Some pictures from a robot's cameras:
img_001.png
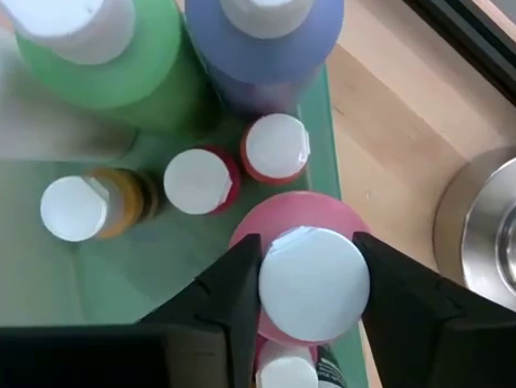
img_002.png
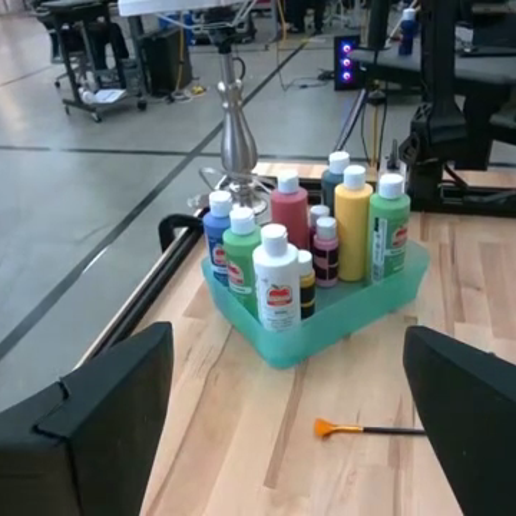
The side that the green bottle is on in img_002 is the right.
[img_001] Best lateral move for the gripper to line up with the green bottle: left.
